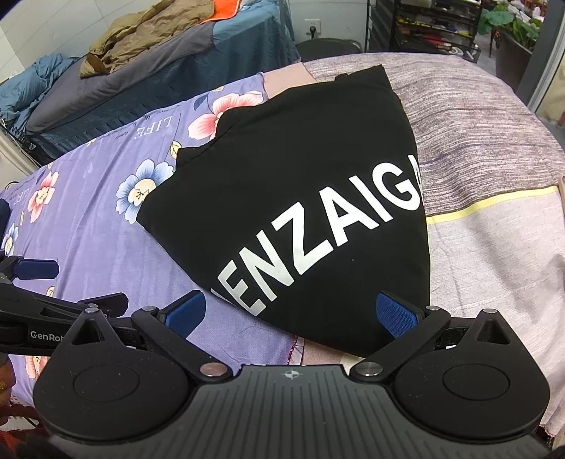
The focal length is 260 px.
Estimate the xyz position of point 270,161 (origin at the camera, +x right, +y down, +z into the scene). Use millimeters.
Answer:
(-21, -72, 286)

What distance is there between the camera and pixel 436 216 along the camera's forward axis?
0.972 ft

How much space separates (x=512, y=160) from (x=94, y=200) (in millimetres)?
735

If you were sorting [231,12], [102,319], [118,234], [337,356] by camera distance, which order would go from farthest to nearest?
1. [231,12]
2. [118,234]
3. [337,356]
4. [102,319]

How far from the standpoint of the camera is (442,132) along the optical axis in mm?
323

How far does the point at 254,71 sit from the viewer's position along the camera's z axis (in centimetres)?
84.8

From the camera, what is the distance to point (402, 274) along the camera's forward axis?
0.201 meters

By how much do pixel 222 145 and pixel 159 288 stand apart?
0.714 ft

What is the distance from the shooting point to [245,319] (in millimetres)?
294

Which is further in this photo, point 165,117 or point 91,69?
point 91,69

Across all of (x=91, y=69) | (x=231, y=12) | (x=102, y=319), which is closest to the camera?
(x=102, y=319)

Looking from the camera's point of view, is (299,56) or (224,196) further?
(299,56)

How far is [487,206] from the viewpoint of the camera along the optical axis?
259mm

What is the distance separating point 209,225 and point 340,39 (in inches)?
45.34

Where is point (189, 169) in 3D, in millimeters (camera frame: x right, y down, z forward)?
(-142, -82, 352)

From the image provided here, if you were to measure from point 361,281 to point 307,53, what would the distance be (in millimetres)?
1081

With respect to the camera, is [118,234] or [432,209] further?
[118,234]

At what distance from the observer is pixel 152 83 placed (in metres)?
0.777

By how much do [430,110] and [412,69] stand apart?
0.118 meters

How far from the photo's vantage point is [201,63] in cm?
72.0

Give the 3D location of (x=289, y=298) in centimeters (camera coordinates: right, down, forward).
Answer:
(-0.1, 6.0, 22.1)

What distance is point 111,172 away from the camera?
1.526 feet

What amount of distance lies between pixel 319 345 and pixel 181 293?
193 millimetres
